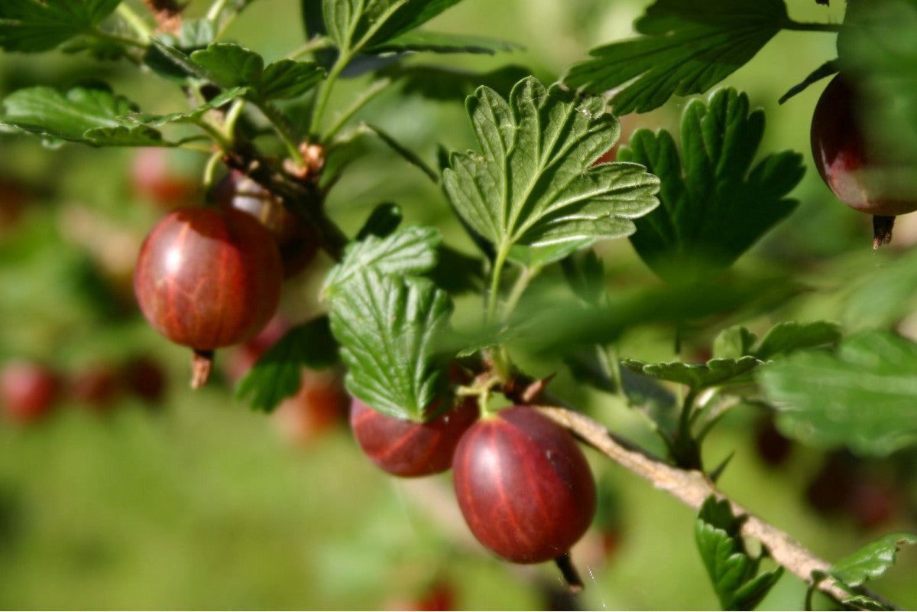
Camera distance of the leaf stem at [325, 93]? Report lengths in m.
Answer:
Approximately 0.159 meters
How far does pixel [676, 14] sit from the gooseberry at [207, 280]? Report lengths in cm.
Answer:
Approximately 7.1 centimeters
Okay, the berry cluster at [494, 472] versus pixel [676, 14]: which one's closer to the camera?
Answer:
Pixel [676, 14]
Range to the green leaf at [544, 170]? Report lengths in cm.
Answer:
Approximately 14.3 centimeters
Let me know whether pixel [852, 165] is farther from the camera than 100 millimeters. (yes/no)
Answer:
Yes
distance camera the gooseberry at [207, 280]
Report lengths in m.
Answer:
Approximately 0.160 meters
